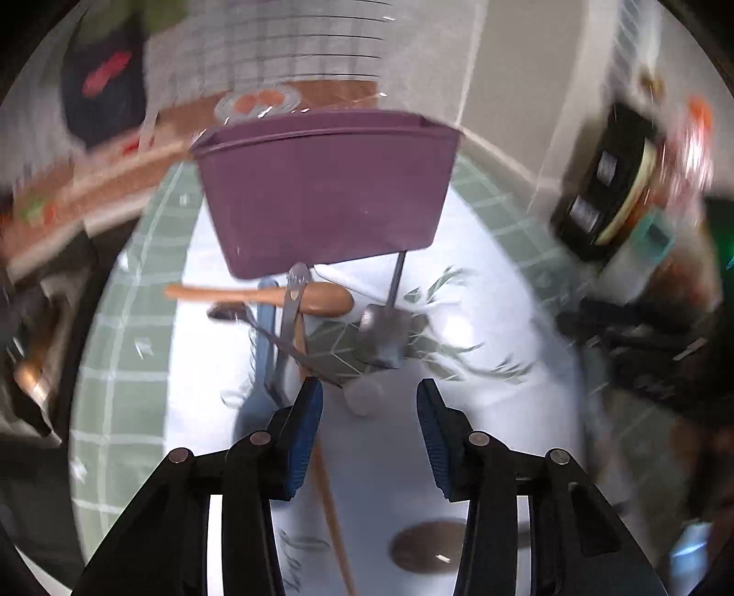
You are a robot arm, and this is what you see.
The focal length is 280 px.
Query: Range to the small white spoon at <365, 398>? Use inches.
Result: Roughly 6.4 in.
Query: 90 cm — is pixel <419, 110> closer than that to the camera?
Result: Yes.
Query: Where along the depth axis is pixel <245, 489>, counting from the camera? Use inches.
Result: Roughly 2.0 in.
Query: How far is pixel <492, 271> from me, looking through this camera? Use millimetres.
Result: Roughly 241 mm.
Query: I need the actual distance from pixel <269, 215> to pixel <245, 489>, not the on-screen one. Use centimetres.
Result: Roughly 16.1 cm.
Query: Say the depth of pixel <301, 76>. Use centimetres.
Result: Roughly 27.0 cm.
